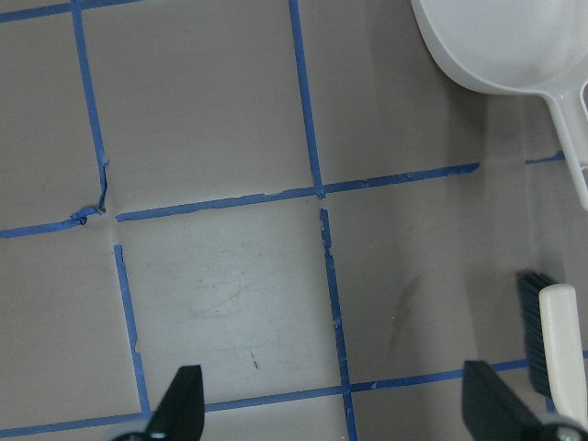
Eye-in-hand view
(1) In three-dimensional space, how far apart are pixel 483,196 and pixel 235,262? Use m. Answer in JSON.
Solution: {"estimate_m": 0.29}
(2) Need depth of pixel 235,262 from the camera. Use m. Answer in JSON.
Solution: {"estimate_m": 0.49}
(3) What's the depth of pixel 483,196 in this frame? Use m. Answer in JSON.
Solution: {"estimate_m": 0.49}
